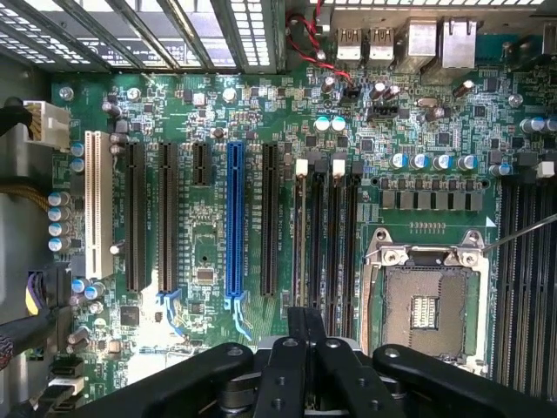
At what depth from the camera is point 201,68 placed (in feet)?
0.655

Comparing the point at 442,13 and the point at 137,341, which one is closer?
the point at 442,13

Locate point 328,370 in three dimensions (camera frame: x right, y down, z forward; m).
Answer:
(0.014, 0.043, 0.093)

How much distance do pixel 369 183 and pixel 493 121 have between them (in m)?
0.083

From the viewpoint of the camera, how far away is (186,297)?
0.213 meters

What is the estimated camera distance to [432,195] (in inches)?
7.93

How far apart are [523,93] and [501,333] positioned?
0.474ft

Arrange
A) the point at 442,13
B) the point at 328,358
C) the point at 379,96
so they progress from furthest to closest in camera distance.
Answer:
the point at 379,96
the point at 442,13
the point at 328,358

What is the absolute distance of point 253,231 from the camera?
0.210 metres

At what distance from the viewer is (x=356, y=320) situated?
210mm

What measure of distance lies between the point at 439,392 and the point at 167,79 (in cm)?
20.5

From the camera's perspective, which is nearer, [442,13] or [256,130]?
[442,13]

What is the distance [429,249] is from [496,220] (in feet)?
0.146

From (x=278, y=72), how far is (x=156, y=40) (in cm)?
7.1

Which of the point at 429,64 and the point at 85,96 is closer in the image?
the point at 429,64

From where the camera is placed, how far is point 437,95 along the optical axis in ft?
0.666

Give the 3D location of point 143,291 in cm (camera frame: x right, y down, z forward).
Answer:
(-8.4, 4.9, 21.3)

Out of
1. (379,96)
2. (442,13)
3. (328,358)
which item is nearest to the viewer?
(328,358)

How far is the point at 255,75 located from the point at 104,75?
0.092 meters

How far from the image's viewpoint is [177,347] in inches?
8.42

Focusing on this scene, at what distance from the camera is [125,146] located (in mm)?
199

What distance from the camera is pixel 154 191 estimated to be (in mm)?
210

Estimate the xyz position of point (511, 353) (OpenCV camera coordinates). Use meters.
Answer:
(0.144, 0.086, 0.208)
